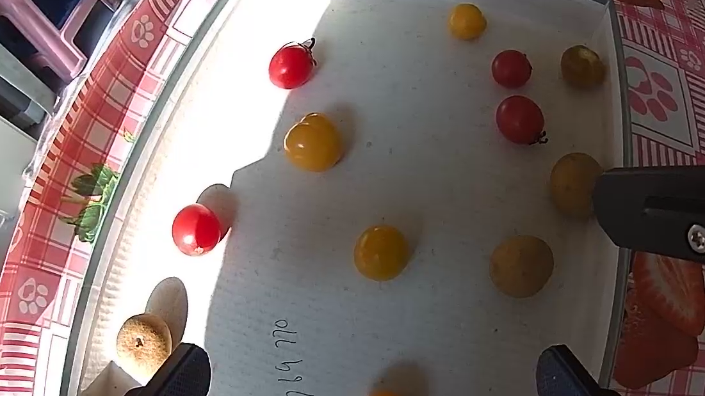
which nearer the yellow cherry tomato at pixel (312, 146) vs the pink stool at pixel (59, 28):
the yellow cherry tomato
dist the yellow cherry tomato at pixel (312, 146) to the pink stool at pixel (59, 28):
135 centimetres
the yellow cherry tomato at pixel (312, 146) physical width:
2 centimetres
